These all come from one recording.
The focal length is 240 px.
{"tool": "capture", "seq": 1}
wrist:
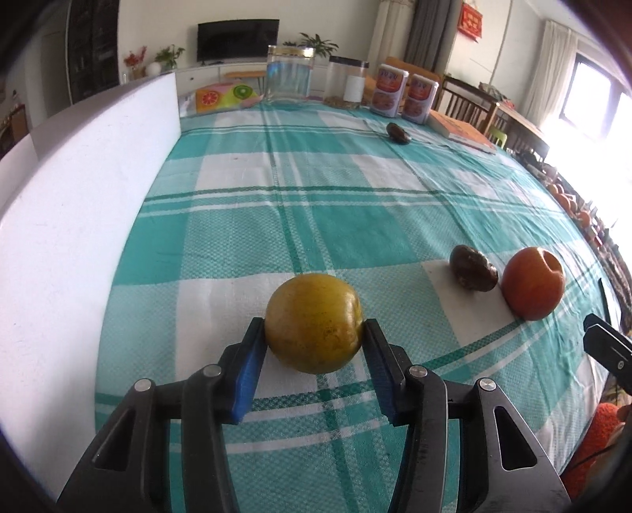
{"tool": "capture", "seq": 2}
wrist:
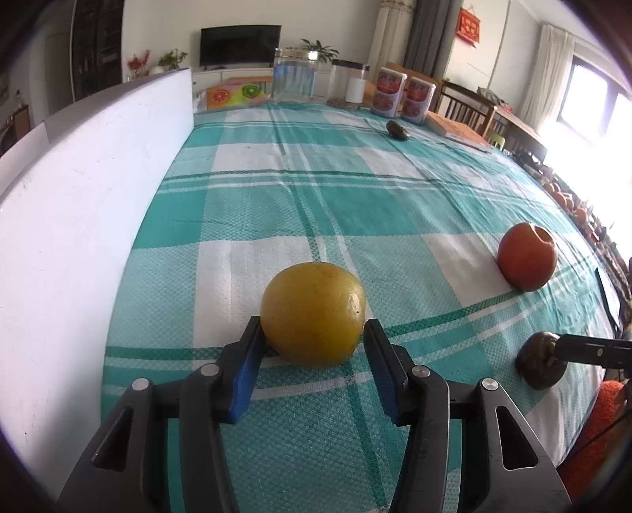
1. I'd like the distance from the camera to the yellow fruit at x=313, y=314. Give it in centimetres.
9 cm
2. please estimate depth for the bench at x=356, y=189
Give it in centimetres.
23 cm
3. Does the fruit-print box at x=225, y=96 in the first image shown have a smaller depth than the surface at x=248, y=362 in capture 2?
no
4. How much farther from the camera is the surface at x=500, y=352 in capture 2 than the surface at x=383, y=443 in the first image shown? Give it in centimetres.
3 cm
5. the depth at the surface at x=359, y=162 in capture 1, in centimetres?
28 cm
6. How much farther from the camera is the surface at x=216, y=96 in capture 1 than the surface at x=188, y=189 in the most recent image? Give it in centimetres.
14 cm
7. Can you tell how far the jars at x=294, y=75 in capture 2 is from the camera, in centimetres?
38 cm
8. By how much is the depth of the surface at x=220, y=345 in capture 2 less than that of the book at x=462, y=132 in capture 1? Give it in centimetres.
34 cm
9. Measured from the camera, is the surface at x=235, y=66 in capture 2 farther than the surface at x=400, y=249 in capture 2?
yes
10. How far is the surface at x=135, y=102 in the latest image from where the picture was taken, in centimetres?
12 cm
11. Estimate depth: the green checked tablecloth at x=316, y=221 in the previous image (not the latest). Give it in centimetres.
20 cm
